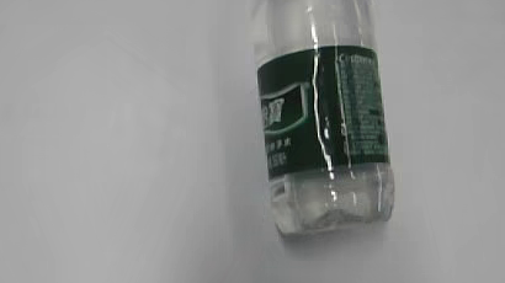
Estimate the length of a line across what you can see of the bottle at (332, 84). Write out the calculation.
Real size ≈ 5.5 cm
Edge pixels: (260, 92), (379, 80)
Apparent size = √((379 - 260)² + (92 - 80)²) = 120 px
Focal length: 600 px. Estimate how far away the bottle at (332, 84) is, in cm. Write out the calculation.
Depth = focal length × real size / apparent size = 600 × 5.5 / 120 = 27.5 cm
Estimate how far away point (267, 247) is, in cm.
32.0
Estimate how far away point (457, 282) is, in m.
0.328
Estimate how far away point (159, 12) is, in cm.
32.0
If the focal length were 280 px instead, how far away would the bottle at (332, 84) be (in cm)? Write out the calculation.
Depth = focal length × real size / apparent size = 280 × 5.5 / 120 = 12.8 cm
